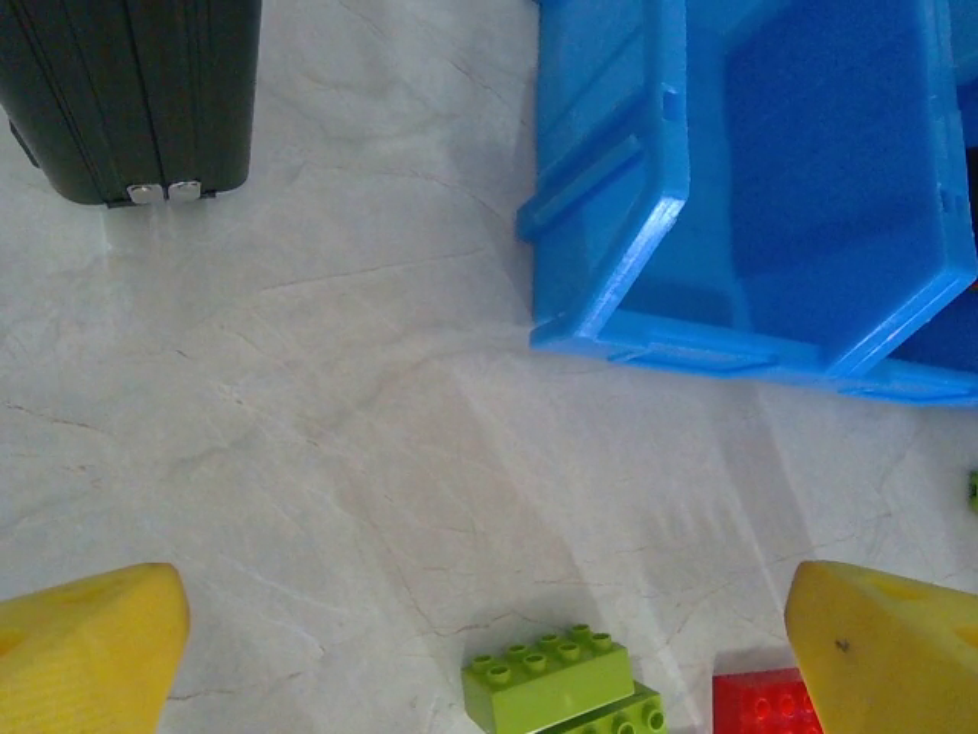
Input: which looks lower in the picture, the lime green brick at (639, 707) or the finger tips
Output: The lime green brick at (639, 707).
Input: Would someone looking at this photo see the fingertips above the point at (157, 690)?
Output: Yes.
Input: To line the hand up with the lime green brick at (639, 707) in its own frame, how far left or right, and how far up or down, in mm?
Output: 69 mm right, then 175 mm down.
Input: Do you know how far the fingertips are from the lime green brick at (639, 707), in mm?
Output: 213 mm.
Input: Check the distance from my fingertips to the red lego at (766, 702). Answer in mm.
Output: 268 mm.
